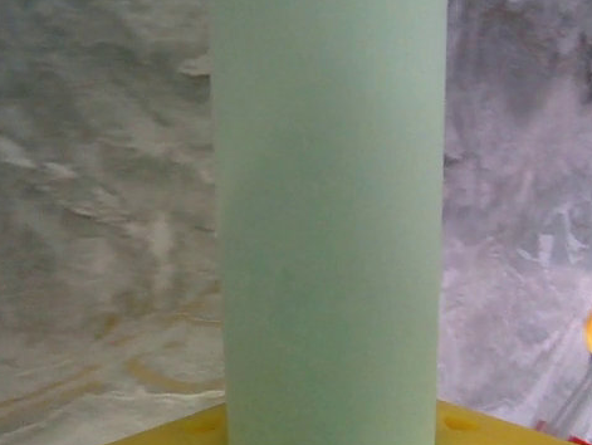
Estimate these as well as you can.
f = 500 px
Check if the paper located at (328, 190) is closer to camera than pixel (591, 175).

Yes.

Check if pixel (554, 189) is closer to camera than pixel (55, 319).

No.

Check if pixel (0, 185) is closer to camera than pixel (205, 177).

Yes.

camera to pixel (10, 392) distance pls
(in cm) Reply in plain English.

That's 8.8 cm.

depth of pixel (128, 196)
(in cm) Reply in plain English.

It's 9.5 cm away.

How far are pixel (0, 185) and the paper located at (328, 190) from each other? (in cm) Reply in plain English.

It's about 5.8 cm.

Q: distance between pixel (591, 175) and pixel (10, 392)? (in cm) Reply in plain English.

Just about 34.8 cm.

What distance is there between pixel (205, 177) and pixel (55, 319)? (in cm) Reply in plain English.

Roughly 4.0 cm in a straight line.

